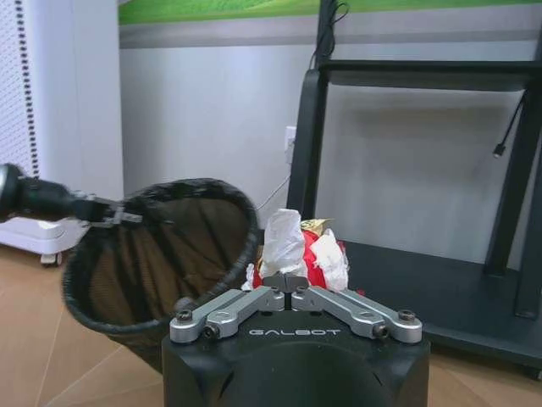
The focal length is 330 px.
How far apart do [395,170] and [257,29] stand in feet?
2.106

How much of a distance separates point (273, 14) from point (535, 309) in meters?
1.057

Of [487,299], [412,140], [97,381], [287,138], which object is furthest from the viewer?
[287,138]

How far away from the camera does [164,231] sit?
48.6cm

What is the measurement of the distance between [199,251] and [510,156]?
0.808m

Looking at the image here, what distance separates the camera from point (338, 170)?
108.6 cm

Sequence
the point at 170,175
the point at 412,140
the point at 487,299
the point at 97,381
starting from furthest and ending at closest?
the point at 170,175, the point at 412,140, the point at 487,299, the point at 97,381

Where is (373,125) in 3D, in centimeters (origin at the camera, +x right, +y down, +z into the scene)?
(32.8, -25.2, 101.9)

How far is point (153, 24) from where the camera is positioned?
121.8 cm

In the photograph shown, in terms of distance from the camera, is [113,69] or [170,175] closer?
[113,69]

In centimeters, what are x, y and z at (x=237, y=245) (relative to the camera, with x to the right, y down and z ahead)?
(-4.0, 5.4, 46.1)

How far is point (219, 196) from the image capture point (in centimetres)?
45.6

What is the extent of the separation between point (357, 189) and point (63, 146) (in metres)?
0.867

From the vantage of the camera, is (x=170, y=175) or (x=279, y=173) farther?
(x=170, y=175)

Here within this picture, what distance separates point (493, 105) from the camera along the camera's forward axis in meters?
0.895

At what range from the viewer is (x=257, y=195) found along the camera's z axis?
1.204m

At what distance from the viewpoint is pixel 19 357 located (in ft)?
1.981

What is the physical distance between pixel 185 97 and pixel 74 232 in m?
0.612

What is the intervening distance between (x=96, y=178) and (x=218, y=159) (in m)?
0.420

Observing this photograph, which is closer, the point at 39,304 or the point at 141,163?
the point at 39,304

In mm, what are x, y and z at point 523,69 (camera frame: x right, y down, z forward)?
(498, -265, 636)

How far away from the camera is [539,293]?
67.8 cm

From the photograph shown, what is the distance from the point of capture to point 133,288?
46.8cm
